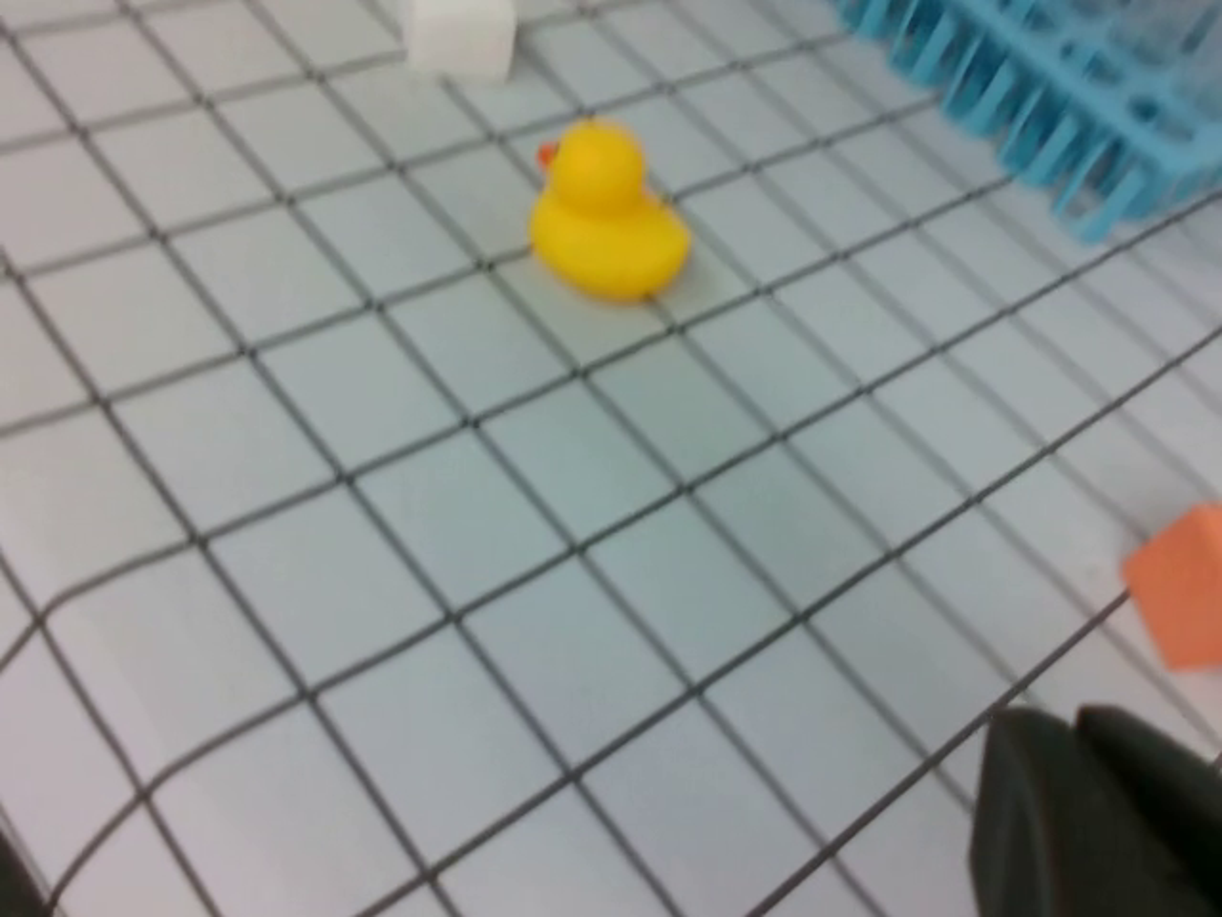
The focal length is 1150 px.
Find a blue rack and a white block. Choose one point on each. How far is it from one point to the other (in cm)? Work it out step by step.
Blue rack: at (1039, 98), depth ≈ 42.9 cm
White block: at (459, 33), depth ≈ 38.5 cm
Offset in the image plane ≈ 20.9 cm
Depth offset = 42.9 − 38.5 = 4.4 cm
Distance = √(offset in the image plane² + depth offset²) = √(20.9² + 4.4²) = 21.4 cm
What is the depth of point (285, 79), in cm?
37.5
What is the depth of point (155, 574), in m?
0.265
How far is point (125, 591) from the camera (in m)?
0.261
